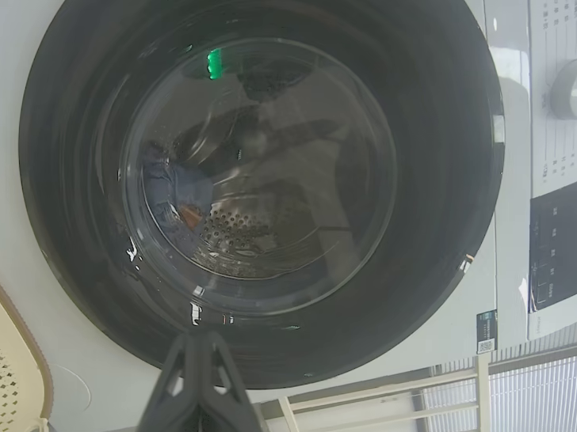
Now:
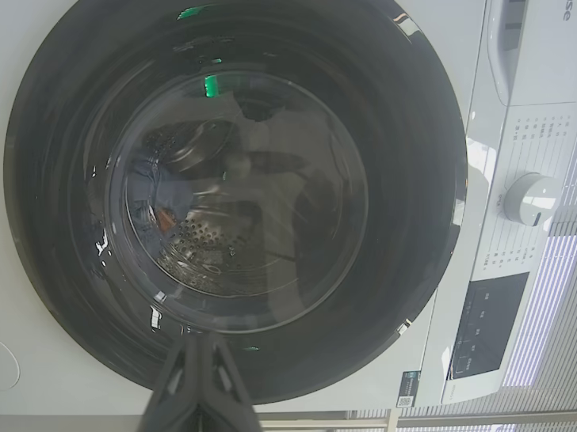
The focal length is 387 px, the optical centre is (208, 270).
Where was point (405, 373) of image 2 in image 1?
[479, 316]
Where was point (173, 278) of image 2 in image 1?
[208, 271]
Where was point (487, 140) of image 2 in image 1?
[514, 43]
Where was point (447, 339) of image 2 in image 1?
[520, 269]
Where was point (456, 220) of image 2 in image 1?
[498, 137]
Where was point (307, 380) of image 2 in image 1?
[373, 344]
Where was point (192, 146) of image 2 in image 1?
[204, 136]
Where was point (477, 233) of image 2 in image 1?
[527, 145]
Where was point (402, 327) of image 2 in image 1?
[464, 265]
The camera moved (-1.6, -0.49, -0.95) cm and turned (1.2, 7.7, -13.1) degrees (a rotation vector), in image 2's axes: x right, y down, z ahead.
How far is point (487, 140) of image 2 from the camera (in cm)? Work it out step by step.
Same point in image 1: (514, 43)
Lens distortion: too large to triangulate
Estimated depth ≈ 34.1 cm
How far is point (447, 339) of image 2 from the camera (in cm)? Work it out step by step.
Same point in image 1: (520, 269)
Lens distortion: too large to triangulate
Estimated depth ≈ 45.1 cm
